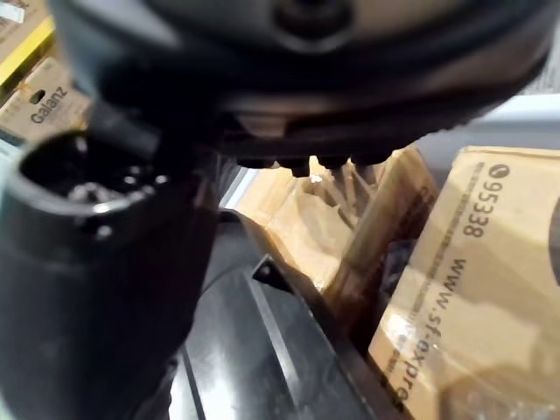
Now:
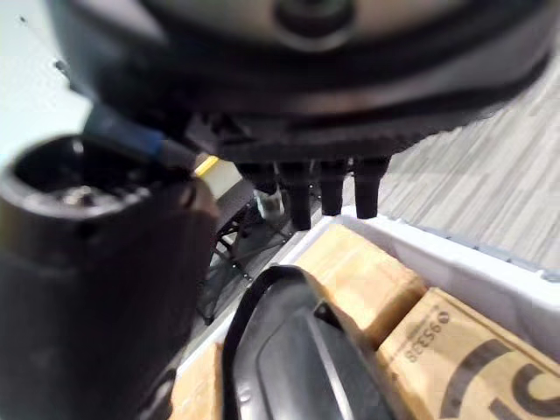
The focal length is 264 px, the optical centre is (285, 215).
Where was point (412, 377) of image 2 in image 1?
[514, 229]
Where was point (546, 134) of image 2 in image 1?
hidden
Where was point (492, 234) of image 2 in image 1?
hidden
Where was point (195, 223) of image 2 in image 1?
on the gripper
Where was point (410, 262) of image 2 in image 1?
hidden
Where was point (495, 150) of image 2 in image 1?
hidden
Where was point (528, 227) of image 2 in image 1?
hidden
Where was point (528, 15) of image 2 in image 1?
on the gripper
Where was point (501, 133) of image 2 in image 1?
hidden
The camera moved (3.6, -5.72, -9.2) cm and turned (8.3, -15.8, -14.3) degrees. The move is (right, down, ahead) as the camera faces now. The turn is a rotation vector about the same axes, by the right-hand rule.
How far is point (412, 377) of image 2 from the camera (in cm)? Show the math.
Match in image 1: (514, 229)
Lens distortion: small
Corrected for the turn = (514, 229) rotated by (-8.3, 15.8, 14.3) degrees = (680, 374)
Parallax in x = 680 - 412 = 268 px
Pixels from centre = 680 - 285 = 395 px
Depth = (focal length * move right - pixels from centre * move ahead) / parallax = (264 * 3.6 - 395 * (-9.2)) / 268 = (950.4 - (-3634)) / 268 = 4584.4 / 268 = 17.1 cm
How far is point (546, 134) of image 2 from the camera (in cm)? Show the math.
Match in image 1: hidden, so can't triangulate
Estimated depth ~ 91.7 cm
